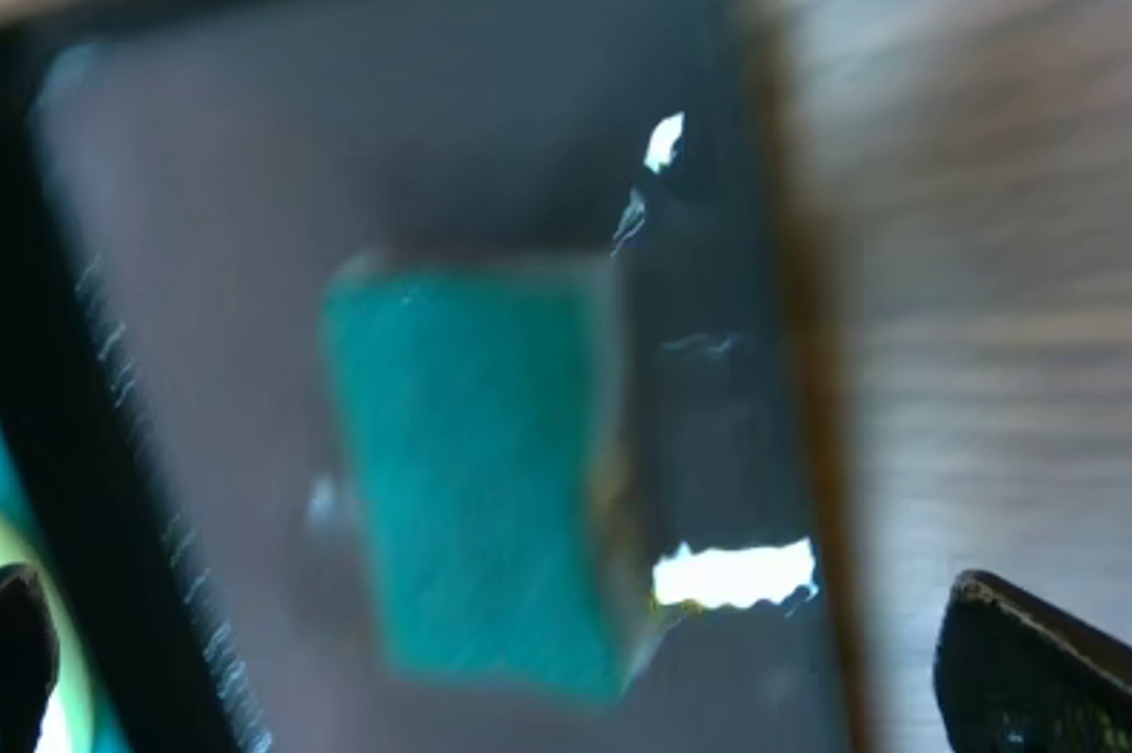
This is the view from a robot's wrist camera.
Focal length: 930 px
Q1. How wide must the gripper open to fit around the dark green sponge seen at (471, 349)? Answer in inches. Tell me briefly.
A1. Approximately 2.0 inches.

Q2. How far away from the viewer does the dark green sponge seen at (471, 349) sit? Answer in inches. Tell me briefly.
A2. Depth: 6.9 inches.

